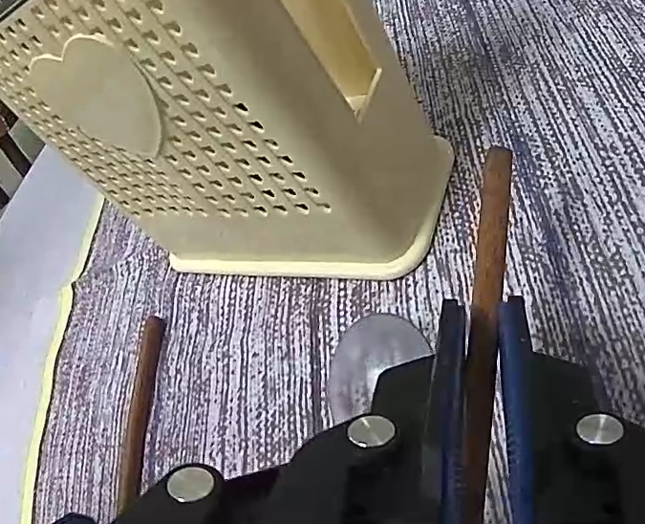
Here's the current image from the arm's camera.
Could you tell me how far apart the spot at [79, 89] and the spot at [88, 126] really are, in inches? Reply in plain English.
The direct distance between the spot at [79, 89] and the spot at [88, 126] works out to 0.8 in.
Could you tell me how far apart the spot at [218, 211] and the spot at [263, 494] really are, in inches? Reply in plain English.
The direct distance between the spot at [218, 211] and the spot at [263, 494] works out to 5.4 in.
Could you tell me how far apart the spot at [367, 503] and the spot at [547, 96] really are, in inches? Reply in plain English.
The direct distance between the spot at [367, 503] and the spot at [547, 96] works out to 7.1 in.
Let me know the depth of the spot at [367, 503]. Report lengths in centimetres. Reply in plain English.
The camera sees the spot at [367, 503] at a depth of 7.6 cm.
